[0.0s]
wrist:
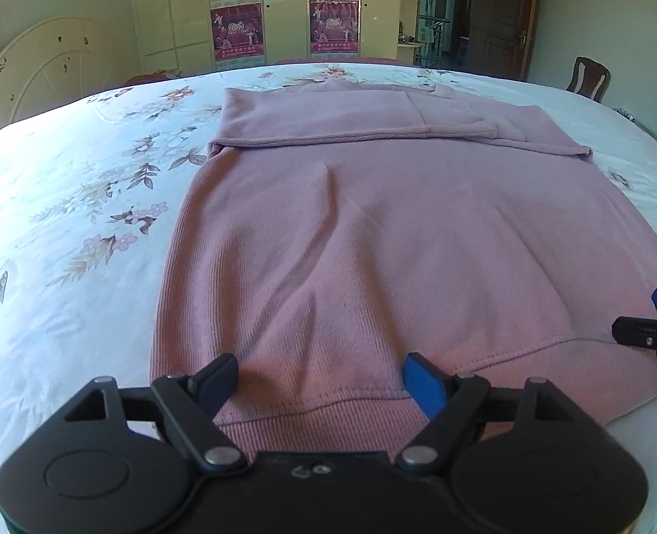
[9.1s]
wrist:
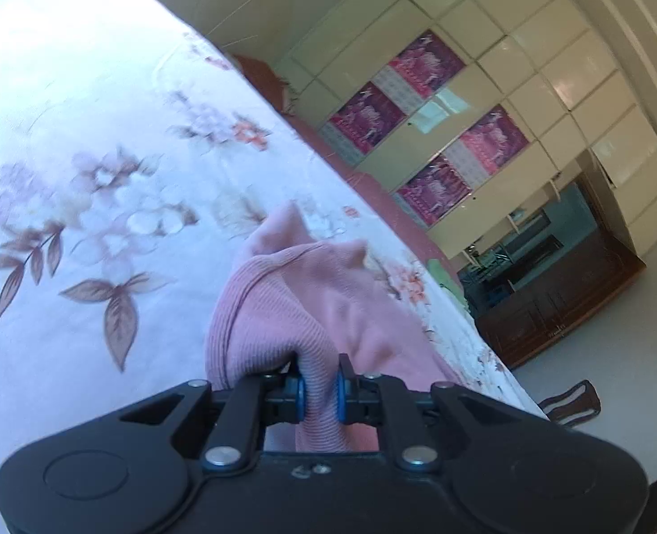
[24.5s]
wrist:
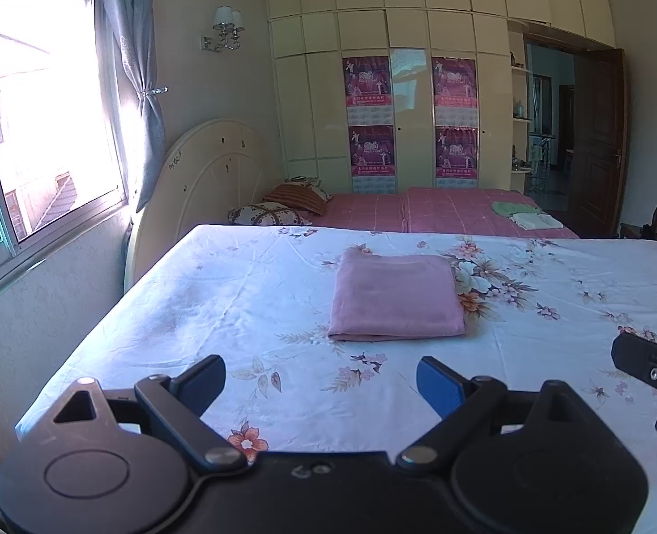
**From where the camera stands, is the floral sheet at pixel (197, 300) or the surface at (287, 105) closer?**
The floral sheet at pixel (197, 300)

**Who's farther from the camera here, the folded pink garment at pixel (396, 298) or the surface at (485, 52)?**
The surface at (485, 52)

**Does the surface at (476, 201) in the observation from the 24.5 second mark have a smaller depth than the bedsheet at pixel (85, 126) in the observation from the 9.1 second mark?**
No

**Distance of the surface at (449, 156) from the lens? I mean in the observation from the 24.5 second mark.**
268.1cm

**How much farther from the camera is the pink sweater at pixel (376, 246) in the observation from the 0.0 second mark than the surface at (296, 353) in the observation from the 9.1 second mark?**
9.3cm

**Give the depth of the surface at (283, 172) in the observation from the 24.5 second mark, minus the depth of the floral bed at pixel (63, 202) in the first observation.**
267.0cm

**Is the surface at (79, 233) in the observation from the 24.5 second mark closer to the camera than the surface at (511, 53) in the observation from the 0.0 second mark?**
Yes

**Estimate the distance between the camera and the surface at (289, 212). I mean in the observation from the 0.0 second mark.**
24.1cm

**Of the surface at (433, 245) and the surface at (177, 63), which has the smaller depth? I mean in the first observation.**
The surface at (433, 245)

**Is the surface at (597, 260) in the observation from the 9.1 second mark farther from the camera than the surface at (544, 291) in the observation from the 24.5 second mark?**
Yes

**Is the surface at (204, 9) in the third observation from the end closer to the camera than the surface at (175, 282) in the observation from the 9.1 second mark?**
No

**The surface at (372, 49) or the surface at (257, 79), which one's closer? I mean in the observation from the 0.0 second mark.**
The surface at (257, 79)

